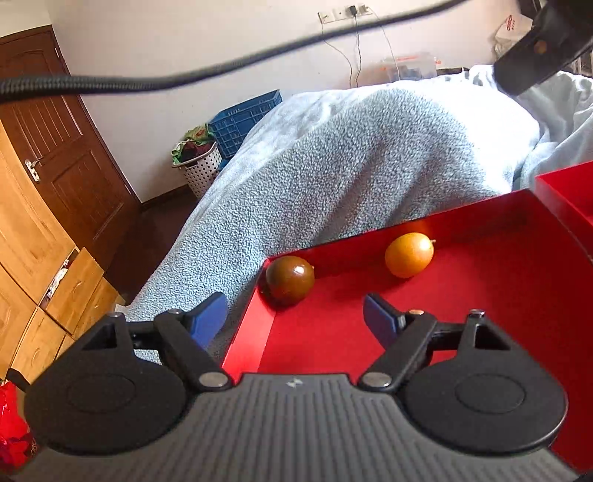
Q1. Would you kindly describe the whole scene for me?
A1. A robot gripper reaches towards an open box holding two round fruits, with a fluffy blanket draped behind it. The setting looks like a bedroom, with a door, wooden drawers and baskets along the far side. A dark cable crosses the top of the view.

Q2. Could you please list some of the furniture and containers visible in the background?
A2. Wooden drawers, a blue crate, a laundry basket

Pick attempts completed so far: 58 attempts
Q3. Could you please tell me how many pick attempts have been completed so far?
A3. So far, 58 attempts have been completed.

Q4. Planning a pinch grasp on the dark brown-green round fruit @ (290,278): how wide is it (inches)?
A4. 1.7

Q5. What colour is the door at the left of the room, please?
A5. Dark brown

